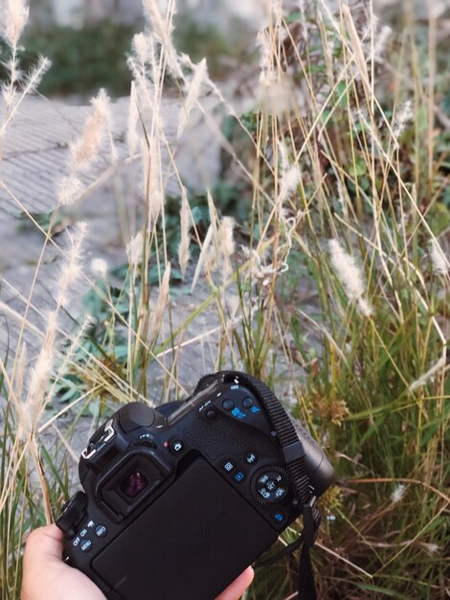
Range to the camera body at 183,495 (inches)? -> About 22.5 in
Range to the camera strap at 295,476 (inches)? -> About 22.5 in
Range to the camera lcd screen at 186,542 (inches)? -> About 22.7 in
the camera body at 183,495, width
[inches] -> About 5.2 in
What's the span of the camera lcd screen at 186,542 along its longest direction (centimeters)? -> About 8.0 cm
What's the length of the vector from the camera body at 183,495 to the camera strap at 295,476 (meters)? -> About 0.055 m
